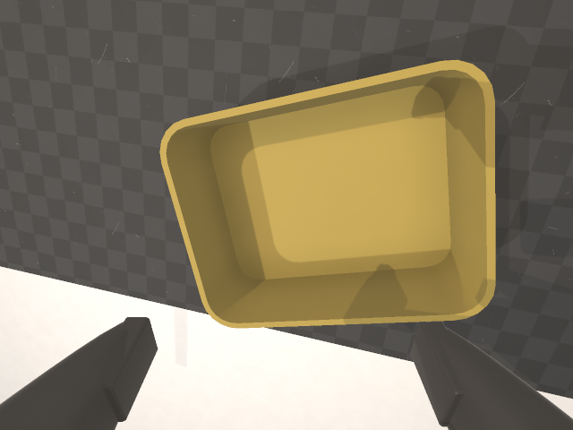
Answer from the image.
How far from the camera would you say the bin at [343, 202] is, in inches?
11.2in
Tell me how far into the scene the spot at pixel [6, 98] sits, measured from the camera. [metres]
0.327m
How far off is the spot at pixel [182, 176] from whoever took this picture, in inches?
9.5in
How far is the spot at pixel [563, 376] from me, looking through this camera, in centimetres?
29.7cm
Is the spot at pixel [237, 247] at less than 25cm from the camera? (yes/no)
no
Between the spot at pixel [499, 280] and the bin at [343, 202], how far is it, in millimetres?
166mm
